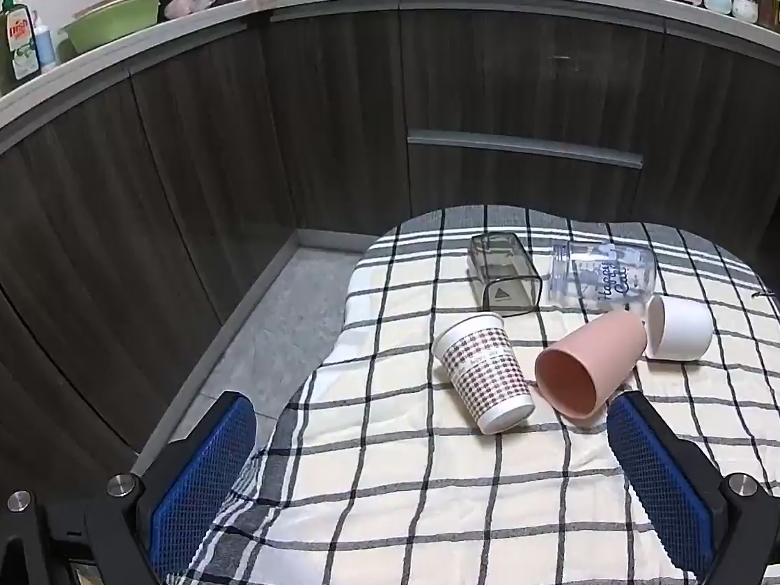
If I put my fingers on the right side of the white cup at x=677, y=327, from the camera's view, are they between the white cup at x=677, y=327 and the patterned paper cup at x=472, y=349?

no

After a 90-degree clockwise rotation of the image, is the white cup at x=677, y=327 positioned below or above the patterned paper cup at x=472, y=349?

below

